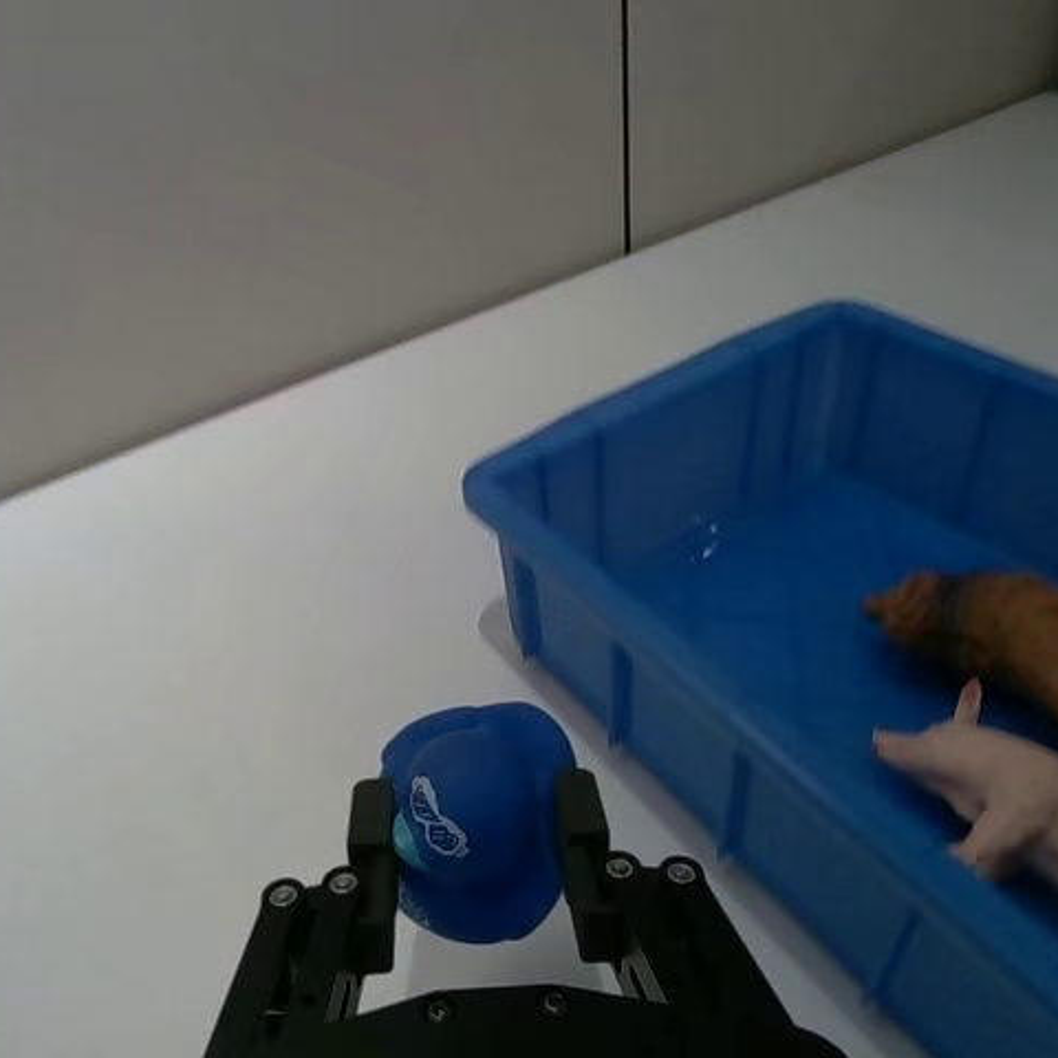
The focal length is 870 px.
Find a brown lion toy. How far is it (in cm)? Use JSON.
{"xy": [1028, 638], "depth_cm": 23.5}
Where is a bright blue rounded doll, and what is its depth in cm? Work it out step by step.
Pixel: (472, 821)
Edges: (470, 707), (504, 940)
Apparent span = √((504 − 470)² + (940 − 707)²) = 235 px
True span ≈ 4.5 cm
Distance from the camera = focal length × true span ÷ apparent span = 870 × 4.5 ÷ 235 = 16.7 cm
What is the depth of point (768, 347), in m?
0.299
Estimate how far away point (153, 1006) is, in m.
0.222
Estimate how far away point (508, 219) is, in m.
0.495
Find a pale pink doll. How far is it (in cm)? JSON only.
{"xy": [1028, 794], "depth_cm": 20.4}
